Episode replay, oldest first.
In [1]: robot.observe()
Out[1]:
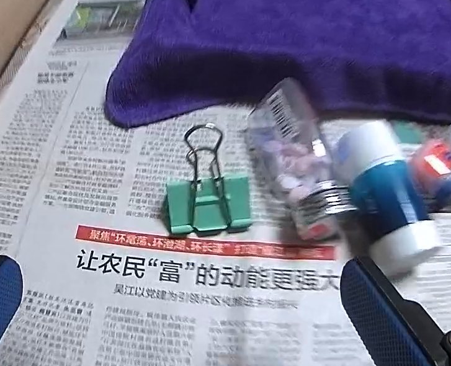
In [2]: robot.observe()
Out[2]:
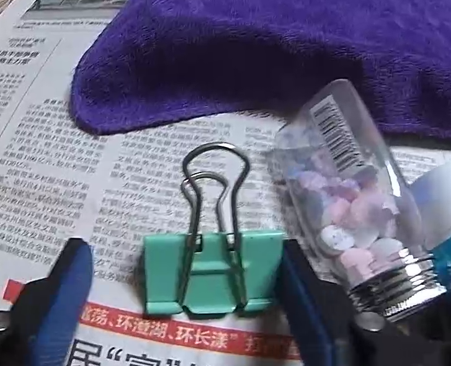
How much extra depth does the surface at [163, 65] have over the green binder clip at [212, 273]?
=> 36 millimetres
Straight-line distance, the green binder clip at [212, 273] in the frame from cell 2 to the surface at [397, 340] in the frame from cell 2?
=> 57 millimetres
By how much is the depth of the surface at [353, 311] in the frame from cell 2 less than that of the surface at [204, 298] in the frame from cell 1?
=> 89 millimetres
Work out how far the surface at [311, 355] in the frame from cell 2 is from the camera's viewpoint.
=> 83 millimetres
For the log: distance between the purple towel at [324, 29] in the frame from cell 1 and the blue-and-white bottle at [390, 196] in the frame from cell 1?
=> 170 millimetres
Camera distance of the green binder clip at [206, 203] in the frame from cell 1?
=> 187 millimetres
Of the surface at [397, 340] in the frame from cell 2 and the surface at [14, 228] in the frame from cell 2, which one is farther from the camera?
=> the surface at [14, 228] in the frame from cell 2
